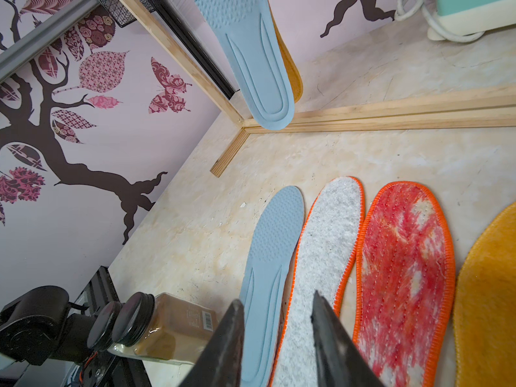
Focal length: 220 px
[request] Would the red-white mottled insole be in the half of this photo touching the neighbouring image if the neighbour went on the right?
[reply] yes
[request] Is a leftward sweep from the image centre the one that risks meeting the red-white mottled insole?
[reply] no
